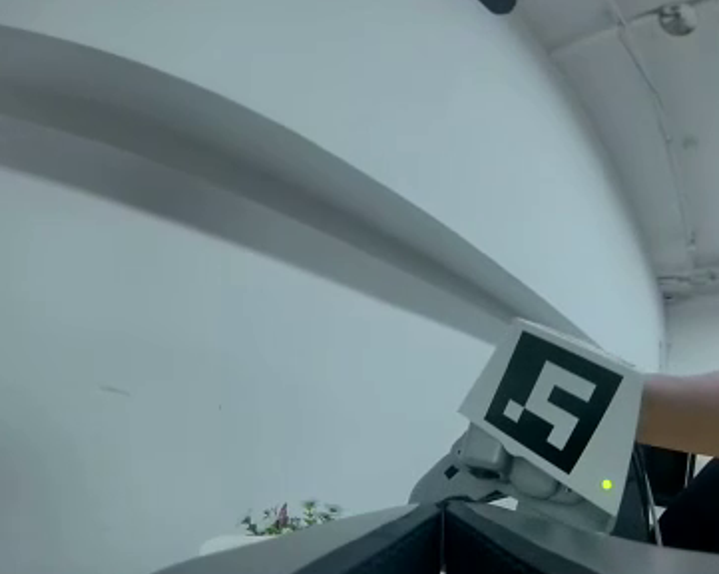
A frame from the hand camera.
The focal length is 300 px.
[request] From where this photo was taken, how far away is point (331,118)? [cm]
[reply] About 56 cm
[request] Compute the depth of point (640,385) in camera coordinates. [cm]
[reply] About 9 cm
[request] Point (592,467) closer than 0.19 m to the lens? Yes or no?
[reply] Yes
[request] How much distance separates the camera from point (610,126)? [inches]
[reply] About 68 in
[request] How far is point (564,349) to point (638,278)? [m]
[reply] About 2.89 m
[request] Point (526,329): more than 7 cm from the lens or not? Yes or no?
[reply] Yes
